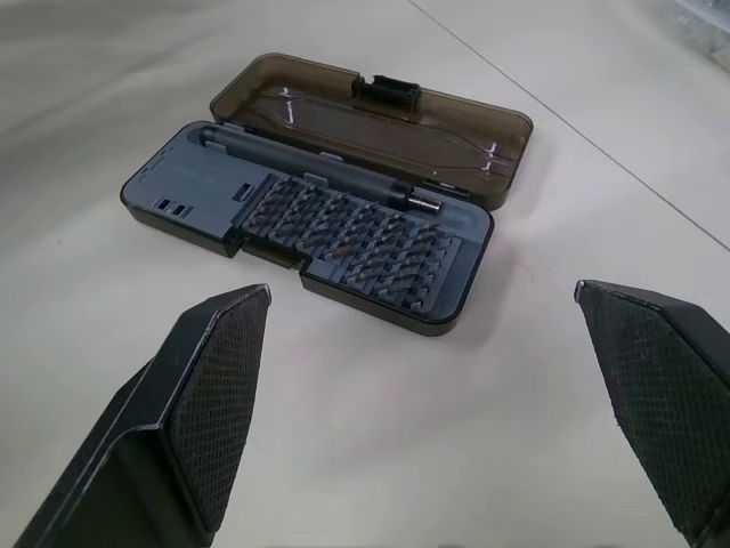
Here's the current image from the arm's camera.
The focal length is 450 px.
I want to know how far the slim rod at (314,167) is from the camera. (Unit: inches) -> Its depth is about 10.2 inches.
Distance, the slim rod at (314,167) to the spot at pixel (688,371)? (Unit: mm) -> Somewhere around 219 millimeters.
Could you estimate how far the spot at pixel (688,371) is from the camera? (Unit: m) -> It's about 0.067 meters away.
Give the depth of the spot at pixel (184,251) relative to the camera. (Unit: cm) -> I'd estimate 24.8 centimeters.
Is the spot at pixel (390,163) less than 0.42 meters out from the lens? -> Yes.
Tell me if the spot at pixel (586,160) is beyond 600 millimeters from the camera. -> No.
